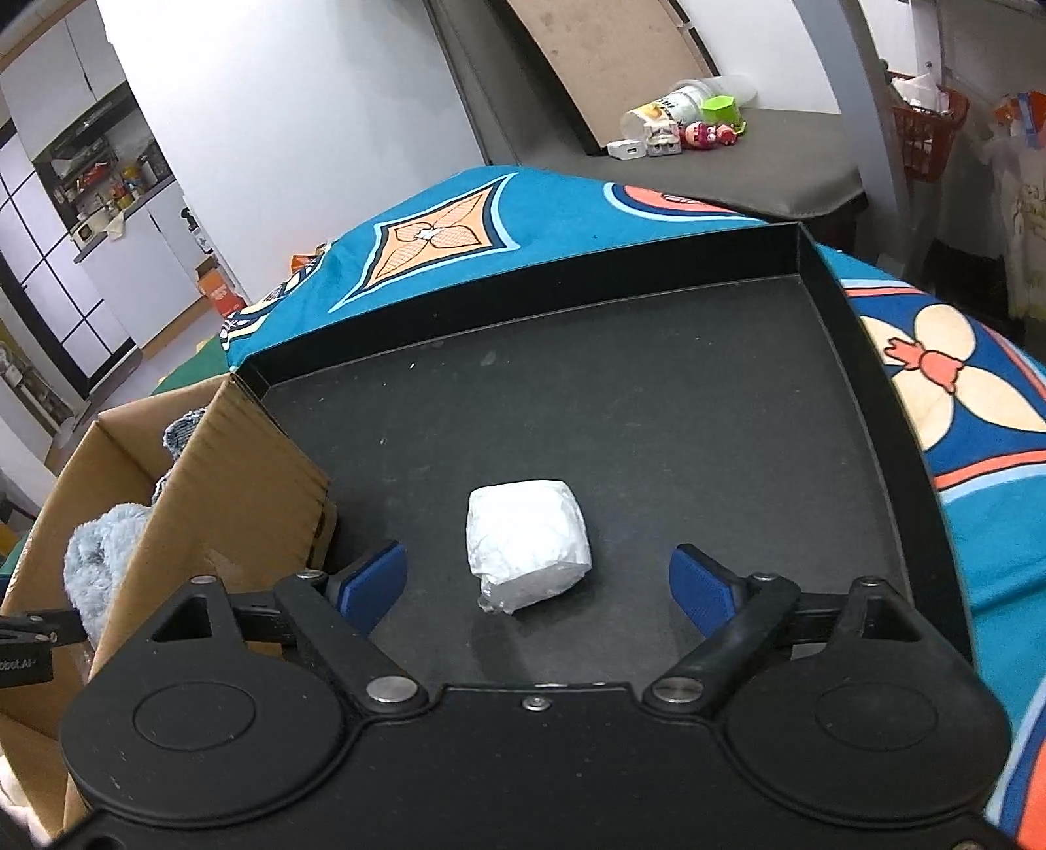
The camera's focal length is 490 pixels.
Input: A card covers exactly one half of the image, left or right. Which half must it be if the part of the cardboard box at (237, 512) is showing?
Output: right
Input: If the black tray at (706, 391) were nudged toward the picture's centre line, which way would it travel, left or right?
Output: left
Input: If you read the photo like a line of Hebrew text, does the black tray at (706, 391) come after or before the middle?
Output: before
Input: Is it false that the cardboard box at (237, 512) sits left of the photo's centre?
Output: no
